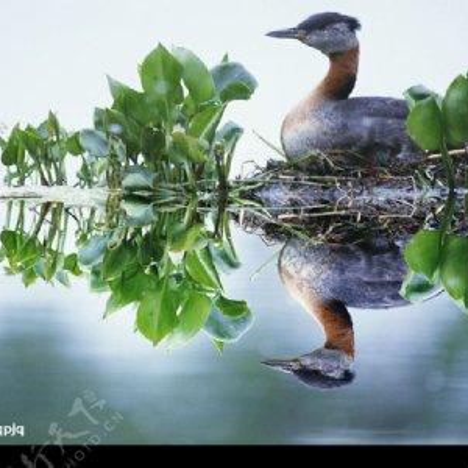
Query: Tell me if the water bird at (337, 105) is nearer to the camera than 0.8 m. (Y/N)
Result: N
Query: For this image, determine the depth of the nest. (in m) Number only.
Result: 1.35
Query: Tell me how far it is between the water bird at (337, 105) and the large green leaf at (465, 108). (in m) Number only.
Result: 0.17
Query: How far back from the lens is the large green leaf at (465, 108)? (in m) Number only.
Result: 1.34
